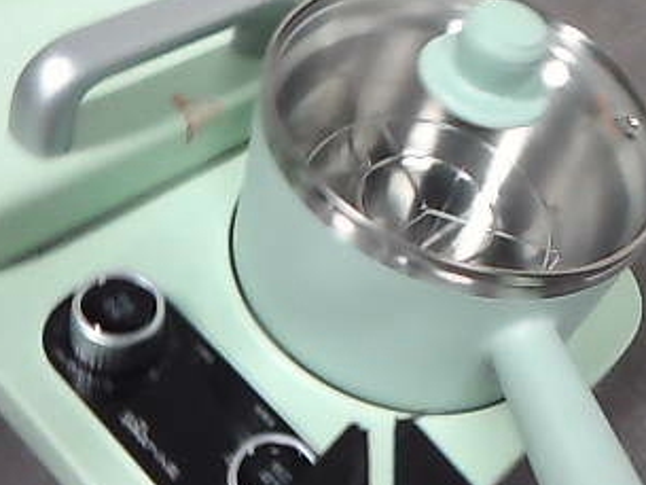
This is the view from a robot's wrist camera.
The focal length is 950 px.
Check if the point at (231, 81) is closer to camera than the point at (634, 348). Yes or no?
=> yes
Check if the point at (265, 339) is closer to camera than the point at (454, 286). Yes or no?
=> no
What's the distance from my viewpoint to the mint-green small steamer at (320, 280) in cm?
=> About 33.3 centimetres from the camera.
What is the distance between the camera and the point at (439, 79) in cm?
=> Roughly 33.6 centimetres.
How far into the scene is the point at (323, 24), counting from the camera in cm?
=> Roughly 37.9 centimetres from the viewpoint.
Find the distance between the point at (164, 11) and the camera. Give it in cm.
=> It's 37.6 centimetres away.
